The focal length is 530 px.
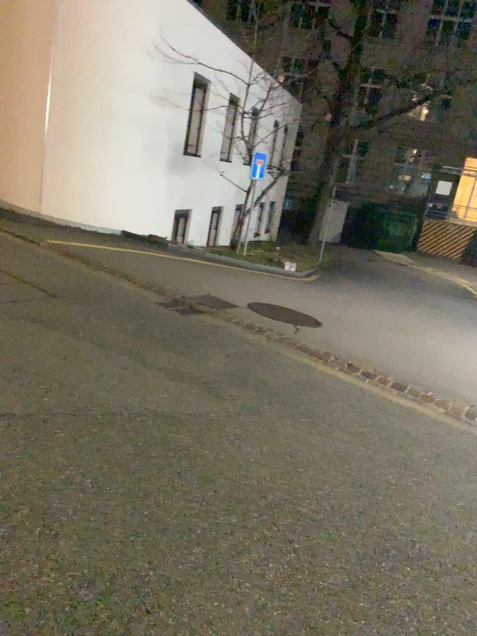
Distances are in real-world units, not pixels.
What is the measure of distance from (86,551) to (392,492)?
71.6 inches

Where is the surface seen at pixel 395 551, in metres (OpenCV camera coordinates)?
(0.78, 1.18, 2.60)

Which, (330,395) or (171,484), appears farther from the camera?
(330,395)

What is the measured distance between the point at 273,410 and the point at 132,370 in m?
1.11

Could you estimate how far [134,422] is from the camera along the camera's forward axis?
3270 mm

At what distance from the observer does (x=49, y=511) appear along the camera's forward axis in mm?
2336

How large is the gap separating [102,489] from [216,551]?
2.11 ft

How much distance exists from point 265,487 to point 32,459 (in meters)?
1.23

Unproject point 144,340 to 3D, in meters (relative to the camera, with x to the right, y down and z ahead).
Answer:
(-0.83, 0.26, 4.67)

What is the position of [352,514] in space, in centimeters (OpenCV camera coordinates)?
(62, 109, 282)

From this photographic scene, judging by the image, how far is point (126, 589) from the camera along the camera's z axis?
203 cm

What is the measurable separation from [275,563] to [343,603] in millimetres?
319

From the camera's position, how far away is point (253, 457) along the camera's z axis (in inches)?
125

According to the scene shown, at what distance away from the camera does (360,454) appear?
3.51 metres

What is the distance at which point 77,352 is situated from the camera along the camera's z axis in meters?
4.07

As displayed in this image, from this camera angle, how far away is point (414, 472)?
11.3 ft

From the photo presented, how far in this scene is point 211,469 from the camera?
2.94 metres

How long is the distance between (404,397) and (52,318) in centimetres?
324

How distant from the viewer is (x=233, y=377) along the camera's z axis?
4309 mm
